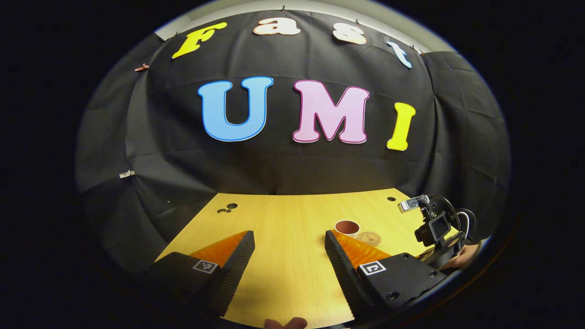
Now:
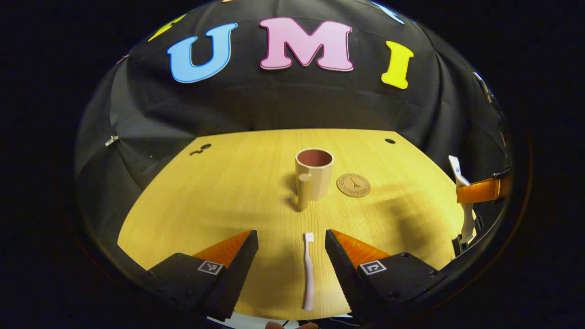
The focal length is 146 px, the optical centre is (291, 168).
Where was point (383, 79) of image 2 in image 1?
[388, 145]
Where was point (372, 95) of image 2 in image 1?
[378, 161]
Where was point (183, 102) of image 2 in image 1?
[210, 157]
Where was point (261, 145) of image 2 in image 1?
[288, 210]
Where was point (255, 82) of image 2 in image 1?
[285, 153]
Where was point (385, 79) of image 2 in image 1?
[389, 145]
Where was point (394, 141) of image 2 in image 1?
[394, 198]
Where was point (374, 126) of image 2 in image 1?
[377, 186]
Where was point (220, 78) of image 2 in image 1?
[253, 143]
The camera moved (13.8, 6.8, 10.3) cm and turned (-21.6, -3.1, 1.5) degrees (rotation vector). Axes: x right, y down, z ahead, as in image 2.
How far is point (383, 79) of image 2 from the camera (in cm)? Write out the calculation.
Same point in image 1: (388, 145)
Lens distortion: too large to triangulate
Estimated depth: about 43.3 cm
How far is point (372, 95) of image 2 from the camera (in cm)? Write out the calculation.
Same point in image 1: (378, 161)
Lens distortion: too large to triangulate
Estimated depth: about 50.2 cm
